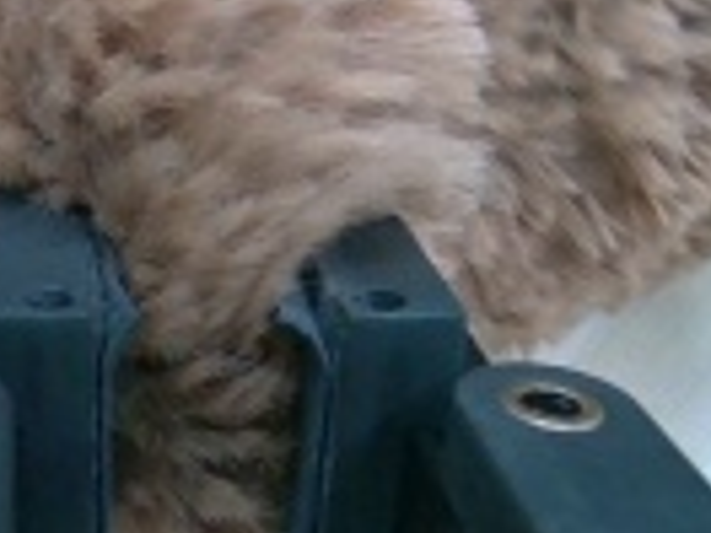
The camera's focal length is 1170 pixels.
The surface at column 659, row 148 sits 14.0 cm from the camera.
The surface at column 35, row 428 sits 7.8 cm from the camera.
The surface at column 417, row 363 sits 8.3 cm from the camera.
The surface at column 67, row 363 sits 7.7 cm from the camera.
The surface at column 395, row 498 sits 8.5 cm from the camera.
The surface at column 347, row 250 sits 8.9 cm from the camera.
